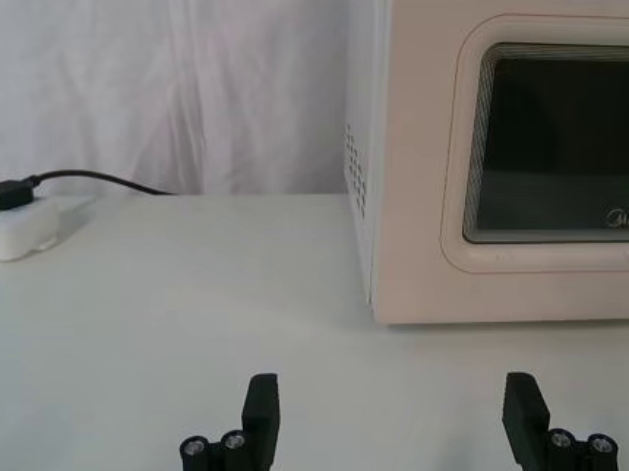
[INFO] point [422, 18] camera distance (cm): 30
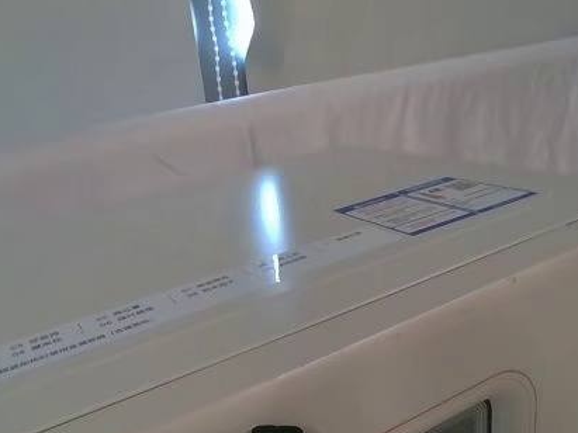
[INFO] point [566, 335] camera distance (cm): 25
